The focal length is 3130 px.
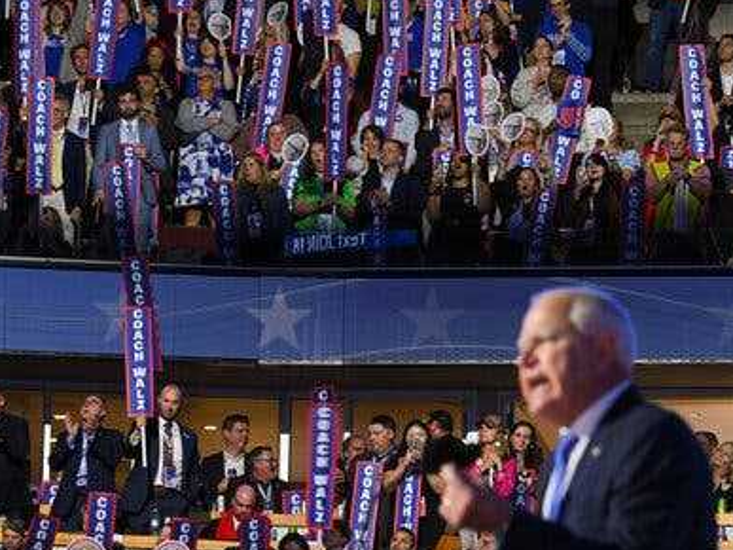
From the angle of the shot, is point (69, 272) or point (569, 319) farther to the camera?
point (69, 272)

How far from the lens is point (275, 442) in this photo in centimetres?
2911

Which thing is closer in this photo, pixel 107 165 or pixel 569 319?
pixel 569 319

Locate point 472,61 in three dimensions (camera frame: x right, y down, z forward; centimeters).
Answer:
(88, -177, 2597)

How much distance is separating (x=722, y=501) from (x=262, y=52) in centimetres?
768

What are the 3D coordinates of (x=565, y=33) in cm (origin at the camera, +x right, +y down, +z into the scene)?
(173, -210, 2713)

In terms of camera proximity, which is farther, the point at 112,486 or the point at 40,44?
the point at 40,44

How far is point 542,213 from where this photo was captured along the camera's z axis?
2490cm

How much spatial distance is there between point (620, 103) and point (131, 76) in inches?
178

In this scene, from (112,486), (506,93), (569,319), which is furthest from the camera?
(506,93)

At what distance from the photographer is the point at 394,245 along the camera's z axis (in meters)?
25.9

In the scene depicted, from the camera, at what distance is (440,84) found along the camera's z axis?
87.7 feet

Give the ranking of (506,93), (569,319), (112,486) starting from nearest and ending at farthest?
(569,319) → (112,486) → (506,93)

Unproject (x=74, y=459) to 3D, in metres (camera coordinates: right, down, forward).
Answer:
(-2.09, 1.32, 22.45)

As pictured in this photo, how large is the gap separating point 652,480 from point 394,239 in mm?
19537

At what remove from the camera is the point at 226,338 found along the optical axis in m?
26.8

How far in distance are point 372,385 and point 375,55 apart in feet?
10.1

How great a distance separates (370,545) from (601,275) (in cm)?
494

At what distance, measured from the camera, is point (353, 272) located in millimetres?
26082

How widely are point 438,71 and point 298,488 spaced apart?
4.85 meters

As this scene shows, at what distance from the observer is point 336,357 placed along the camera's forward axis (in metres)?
26.3

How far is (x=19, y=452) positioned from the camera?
22.4 metres

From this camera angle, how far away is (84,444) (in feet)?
73.9
